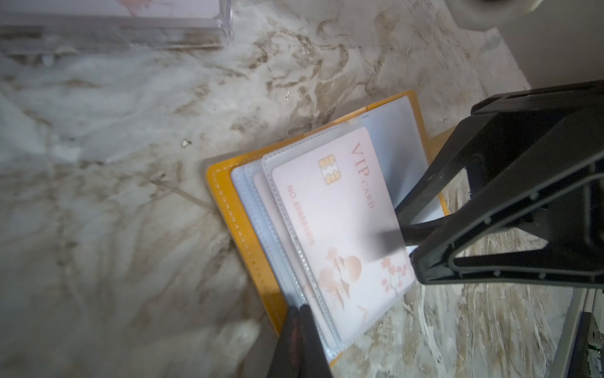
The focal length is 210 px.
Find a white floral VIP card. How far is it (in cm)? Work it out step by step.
Pixel: (330, 184)
Edge pixels: (316, 147), (383, 312)
Size in pixels = √((383 − 316)² + (312 − 147)²) = 178 px
Real size ≈ 8.5 cm
Distance = focal length × real size ÷ size in pixels = 210 × 8.5 ÷ 178 = 10.0 cm
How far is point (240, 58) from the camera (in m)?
0.114
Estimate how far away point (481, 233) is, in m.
0.084
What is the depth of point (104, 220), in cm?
7.4
